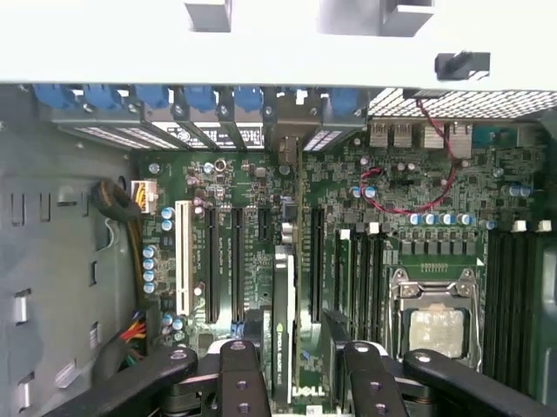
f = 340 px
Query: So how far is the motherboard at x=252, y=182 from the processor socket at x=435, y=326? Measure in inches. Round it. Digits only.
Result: 7
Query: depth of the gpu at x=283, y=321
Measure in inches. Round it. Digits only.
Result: 7
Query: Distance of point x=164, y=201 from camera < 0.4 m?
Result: Yes.
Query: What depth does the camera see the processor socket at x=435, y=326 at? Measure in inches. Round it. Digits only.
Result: 11
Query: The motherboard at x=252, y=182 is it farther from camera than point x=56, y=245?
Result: Yes.
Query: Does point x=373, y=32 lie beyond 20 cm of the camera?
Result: Yes.
